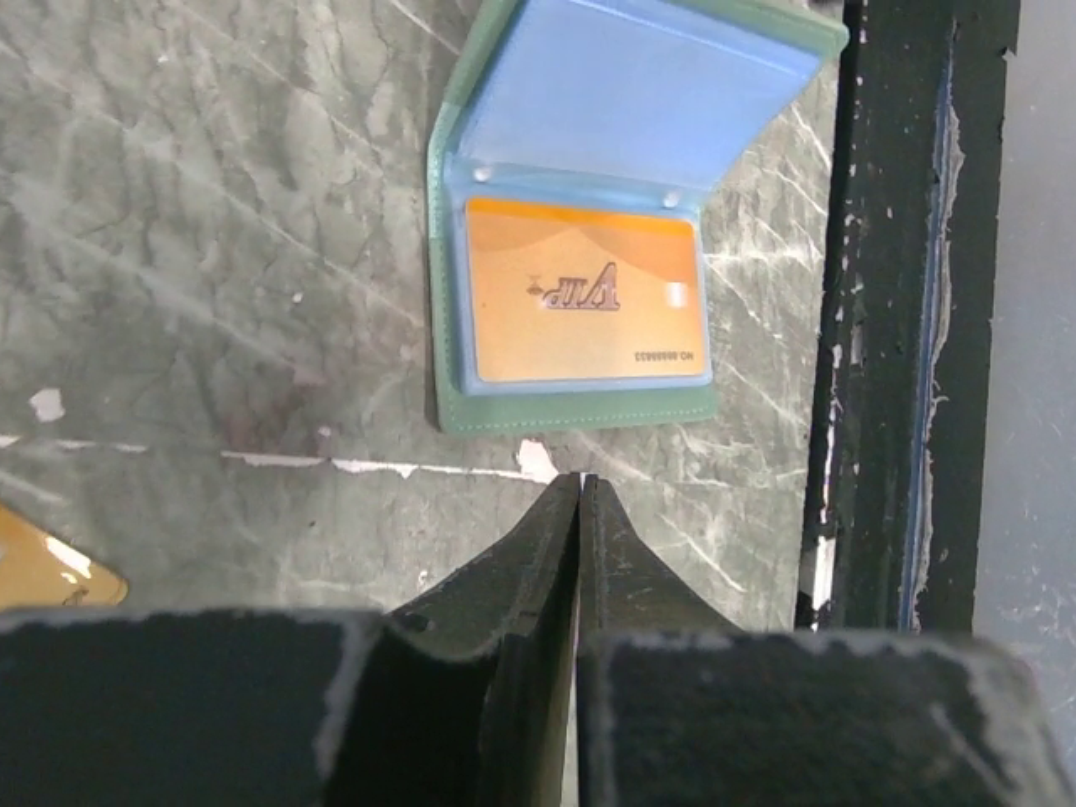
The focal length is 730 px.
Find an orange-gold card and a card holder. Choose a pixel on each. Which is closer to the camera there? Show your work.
Orange-gold card: at (585, 293), depth ~ 23.0 cm
Card holder: at (611, 93), depth ~ 20.5 cm
Compare the depths: 20.5 < 23.0
Closer: card holder
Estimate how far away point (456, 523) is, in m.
0.219
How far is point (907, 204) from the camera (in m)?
0.340
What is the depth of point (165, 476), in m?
0.177
